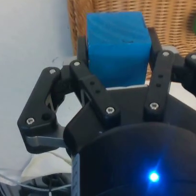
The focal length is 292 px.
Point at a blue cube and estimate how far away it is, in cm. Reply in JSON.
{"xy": [118, 46], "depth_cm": 19.1}
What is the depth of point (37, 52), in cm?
51.9
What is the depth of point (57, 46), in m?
0.507
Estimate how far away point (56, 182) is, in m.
0.796
